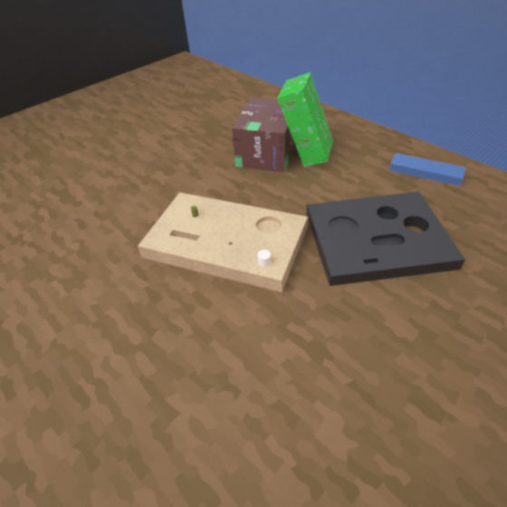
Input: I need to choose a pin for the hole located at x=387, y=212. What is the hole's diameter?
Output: 2.5 cm.
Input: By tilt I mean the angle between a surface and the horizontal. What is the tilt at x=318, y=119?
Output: 69 degrees.
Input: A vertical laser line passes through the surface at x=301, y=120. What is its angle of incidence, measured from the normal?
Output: 90 degrees.
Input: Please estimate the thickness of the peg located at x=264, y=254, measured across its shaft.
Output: 1.3 cm.
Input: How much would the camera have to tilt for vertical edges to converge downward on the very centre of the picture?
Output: 44 degrees.
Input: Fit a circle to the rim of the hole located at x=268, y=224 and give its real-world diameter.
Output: 3.0 cm.
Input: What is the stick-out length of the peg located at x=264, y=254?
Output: 1.2 cm.
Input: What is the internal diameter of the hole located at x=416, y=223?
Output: 2.8 cm.
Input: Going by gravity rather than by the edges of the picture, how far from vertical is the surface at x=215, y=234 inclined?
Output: 90 degrees.
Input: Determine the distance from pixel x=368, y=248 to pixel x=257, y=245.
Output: 11.9 cm.
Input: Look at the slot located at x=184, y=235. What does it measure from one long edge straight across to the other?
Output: 1.0 cm.
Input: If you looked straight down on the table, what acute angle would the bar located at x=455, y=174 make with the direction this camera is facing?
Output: 60 degrees.
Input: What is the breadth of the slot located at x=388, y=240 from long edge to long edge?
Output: 1.8 cm.
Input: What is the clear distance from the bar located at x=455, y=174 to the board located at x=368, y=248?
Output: 5.4 cm.
